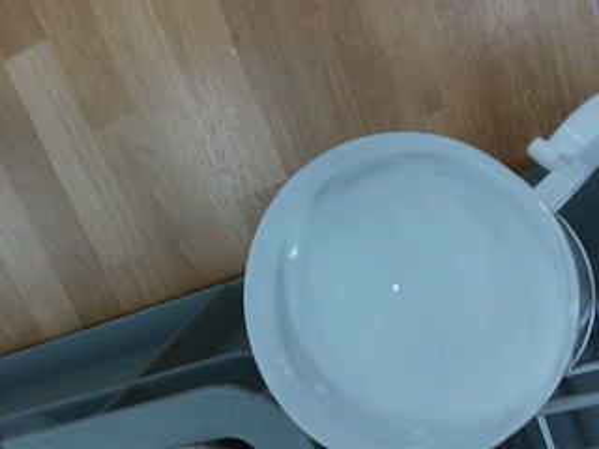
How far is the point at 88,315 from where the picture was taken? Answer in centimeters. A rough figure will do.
30 cm

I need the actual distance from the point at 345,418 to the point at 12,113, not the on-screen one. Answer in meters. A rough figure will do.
0.24 m

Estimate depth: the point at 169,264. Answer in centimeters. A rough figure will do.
28 cm

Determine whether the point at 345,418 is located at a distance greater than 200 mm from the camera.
nope

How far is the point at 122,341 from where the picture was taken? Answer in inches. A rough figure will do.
11 in

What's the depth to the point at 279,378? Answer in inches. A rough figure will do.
5 in

